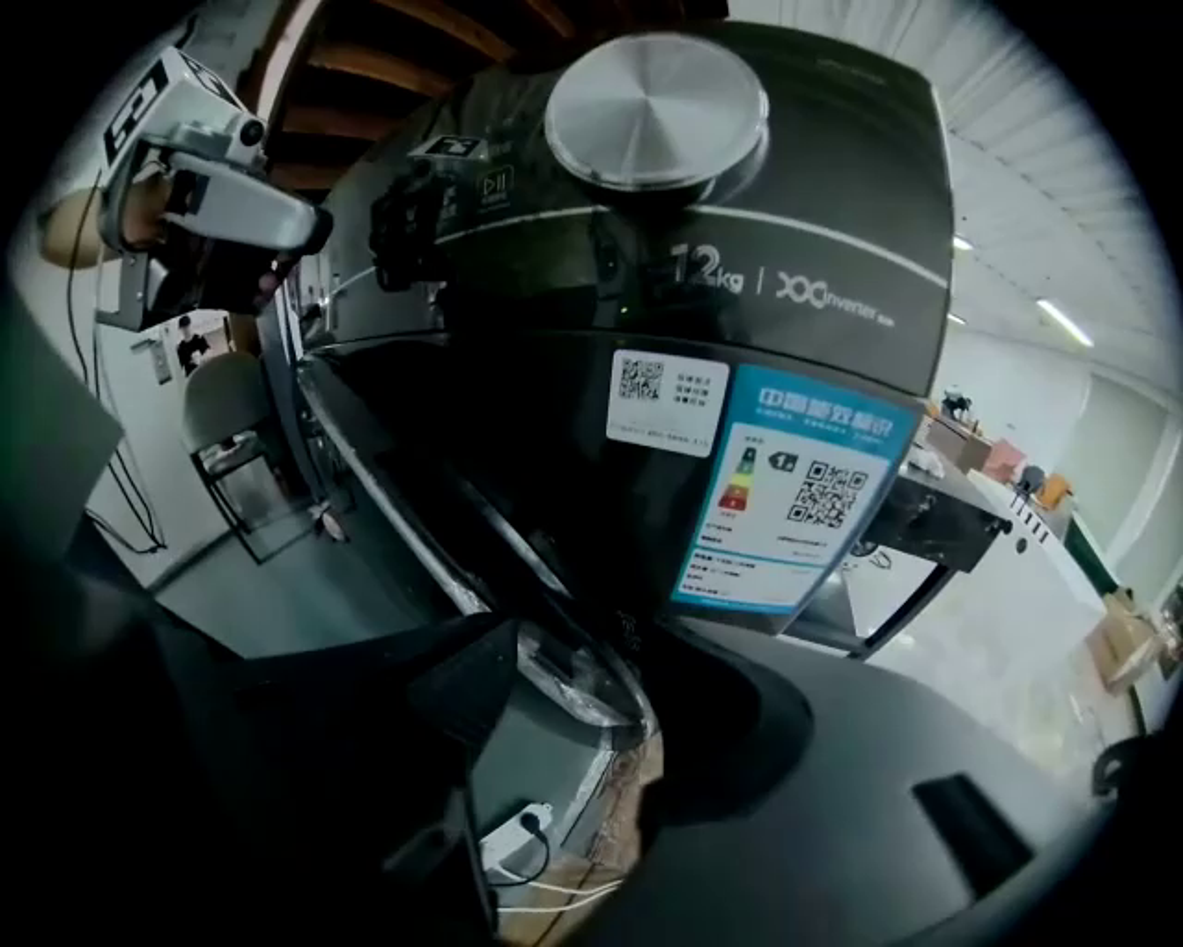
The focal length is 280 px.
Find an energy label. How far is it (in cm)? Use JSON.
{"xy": [795, 491], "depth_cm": 8.5}
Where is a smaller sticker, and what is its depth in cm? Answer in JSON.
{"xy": [666, 402], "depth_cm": 8.8}
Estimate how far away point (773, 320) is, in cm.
7.2
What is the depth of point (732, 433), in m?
0.086
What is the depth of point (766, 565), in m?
0.105
